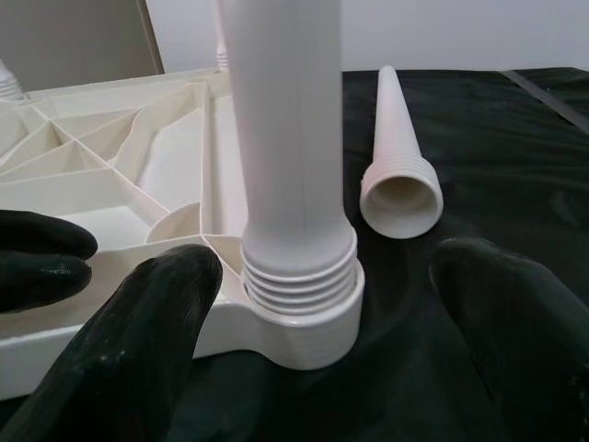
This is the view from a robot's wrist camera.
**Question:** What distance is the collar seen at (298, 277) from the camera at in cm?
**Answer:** ~13.4 cm

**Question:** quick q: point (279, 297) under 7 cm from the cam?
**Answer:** nope

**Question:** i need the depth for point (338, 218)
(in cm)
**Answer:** ~13.5 cm

